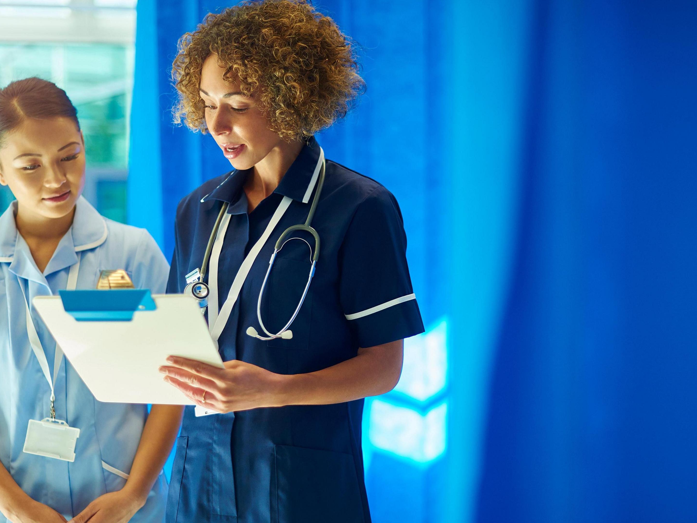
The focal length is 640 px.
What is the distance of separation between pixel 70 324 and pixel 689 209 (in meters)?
1.67

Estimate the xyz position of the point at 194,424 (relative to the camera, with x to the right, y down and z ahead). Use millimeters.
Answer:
(-279, 295, 1157)

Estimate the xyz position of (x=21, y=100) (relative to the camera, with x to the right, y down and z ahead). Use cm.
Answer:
(-66, -33, 130)

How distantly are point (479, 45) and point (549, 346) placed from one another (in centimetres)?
91

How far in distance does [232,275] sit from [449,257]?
1.00m

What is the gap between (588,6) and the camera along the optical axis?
184 cm

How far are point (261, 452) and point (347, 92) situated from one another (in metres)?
0.68

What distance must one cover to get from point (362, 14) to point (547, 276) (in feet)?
3.26

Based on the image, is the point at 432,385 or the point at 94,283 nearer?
the point at 94,283

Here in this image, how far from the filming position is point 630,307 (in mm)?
1855

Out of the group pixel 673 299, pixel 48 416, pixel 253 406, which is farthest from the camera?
pixel 673 299

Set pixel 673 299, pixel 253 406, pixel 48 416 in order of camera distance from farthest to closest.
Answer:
pixel 673 299 → pixel 48 416 → pixel 253 406

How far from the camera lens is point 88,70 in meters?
2.92

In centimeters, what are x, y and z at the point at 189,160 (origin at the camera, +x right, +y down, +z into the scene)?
(-51, -32, 203)

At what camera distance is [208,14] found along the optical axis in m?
1.25

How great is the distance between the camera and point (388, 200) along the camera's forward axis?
1.10 metres

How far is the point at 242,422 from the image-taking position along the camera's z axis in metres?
1.10

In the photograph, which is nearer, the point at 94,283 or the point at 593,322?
the point at 94,283

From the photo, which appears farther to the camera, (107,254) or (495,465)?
(495,465)

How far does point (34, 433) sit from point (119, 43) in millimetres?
1898

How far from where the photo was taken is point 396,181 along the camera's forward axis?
6.63 feet

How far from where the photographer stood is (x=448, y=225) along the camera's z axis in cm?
198

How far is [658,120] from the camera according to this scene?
6.00 ft
